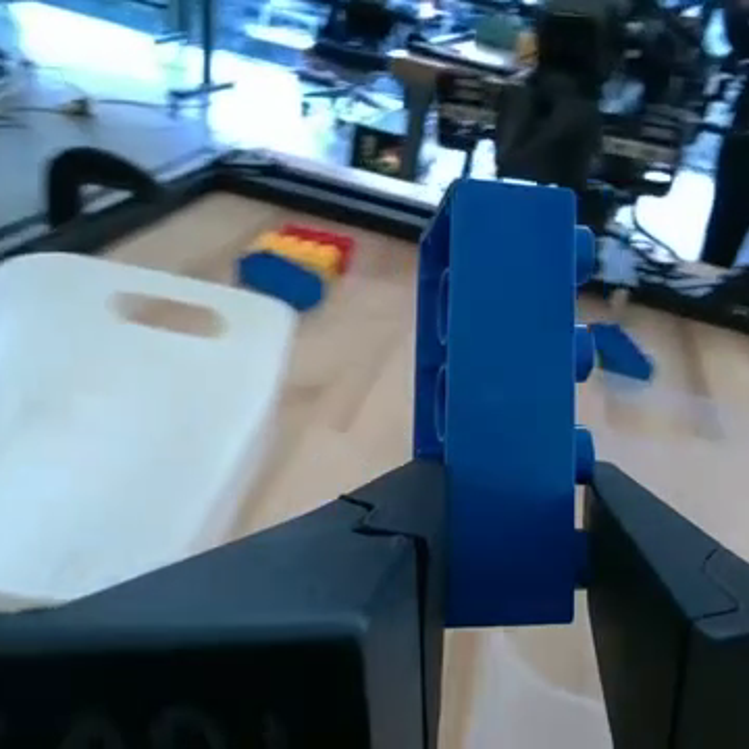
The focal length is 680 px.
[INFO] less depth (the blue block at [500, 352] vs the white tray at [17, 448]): blue block
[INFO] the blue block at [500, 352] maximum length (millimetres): 66
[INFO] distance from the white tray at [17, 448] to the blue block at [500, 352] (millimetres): 317
